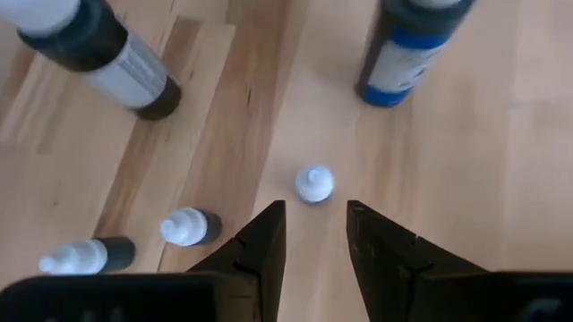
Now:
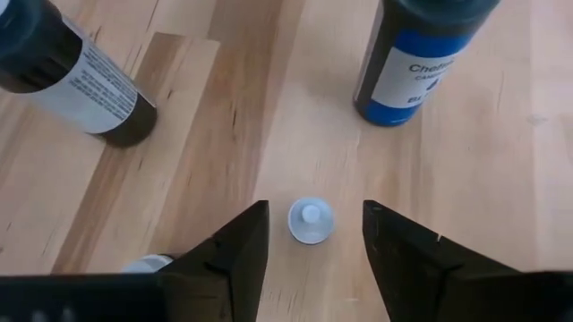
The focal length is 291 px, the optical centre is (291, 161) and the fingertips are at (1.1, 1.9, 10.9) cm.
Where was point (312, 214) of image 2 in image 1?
[316, 177]
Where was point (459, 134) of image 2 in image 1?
[445, 115]
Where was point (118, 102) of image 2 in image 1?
[153, 82]
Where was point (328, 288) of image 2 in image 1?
[325, 246]
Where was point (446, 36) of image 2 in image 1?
[429, 33]
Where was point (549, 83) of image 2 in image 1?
[529, 72]
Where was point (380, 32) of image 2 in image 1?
[376, 28]
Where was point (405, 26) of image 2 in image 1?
[396, 25]
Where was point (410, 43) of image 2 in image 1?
[401, 38]
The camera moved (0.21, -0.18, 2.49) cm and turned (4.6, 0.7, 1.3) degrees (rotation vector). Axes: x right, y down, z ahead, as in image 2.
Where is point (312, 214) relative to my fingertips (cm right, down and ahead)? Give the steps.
In image 1: (316, 177)
Lens distortion: small
Without the rotation = (316, 177) rotated by (-4.6, -0.7, -1.3) degrees = (313, 200)
Disparity in y = 200 - 214 = -14 px
Pixels from centre = 200 - 161 = 39 px
Depth = (focal length * move down - pixels from centre * move ahead) / disparity = (291 * (-0.18) - 39 * 2.49) / (-14) = (-52.38 - 97.11) / (-14) = -149.49 / (-14) = 10.7 cm
Right of the camera = (x - centre x) * depth / focal length = (312 - 291) * 10.7 / 291 = 0.8 cm
Down from the camera = (y - centre y) * depth / focal length = (214 - 161) * 10.7 / 291 = 1.9 cm
Offset = (right, down, depth) - fingertips = (0.8, 1.9, 10.7) - (1.1, 1.9, 10.9) = (-0.3, 0.0, -0.2) cm
Between the fingers? yes
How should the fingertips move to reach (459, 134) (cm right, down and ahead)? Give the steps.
In image 1: (445, 115)
Lens distortion: small
Without the rotation = (445, 115) rotated by (-4.6, -0.7, -1.3) degrees = (438, 136)
Disparity in x = 438 - 459 = -21 px
Pixels from centre = 438 - 291 = 147 px
Depth = (focal length * move right - pixels from centre * move ahead) / disparity = (291 * 0.21 - 147 * 2.49) / (-21) = (61.11 - 366.03) / (-21) = -304.92 / (-21) = 14.5 cm
Right of the camera = (x - centre x) * depth / focal length = (459 - 291) * 14.5 / 291 = 8.4 cm
Down from the camera = (y - centre y) * depth / focal length = (134 - 161) * 14.5 / 291 = -1.3 cm
Offset = (right, down, depth) - fingertips = (8.4, -1.3, 14.5) - (1.1, 1.9, 10.9) = (7.3, -3.2, 3.6) cm
Between the fingers? no
